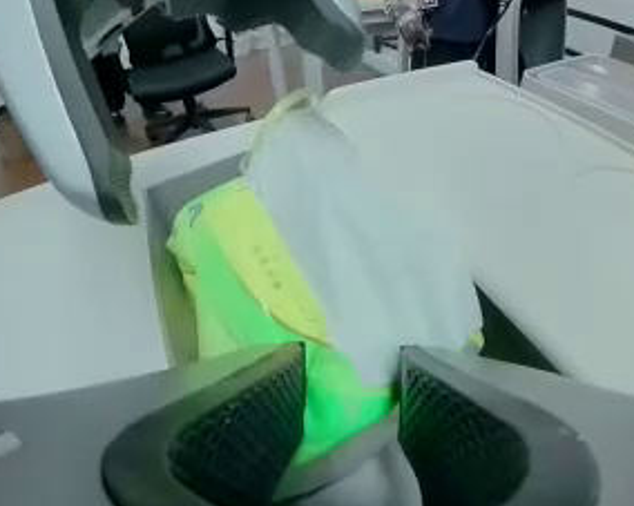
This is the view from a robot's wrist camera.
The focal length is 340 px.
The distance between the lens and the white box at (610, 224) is 11.3 centimetres.
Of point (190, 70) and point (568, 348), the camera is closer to point (568, 348).
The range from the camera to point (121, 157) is 8.7 centimetres.
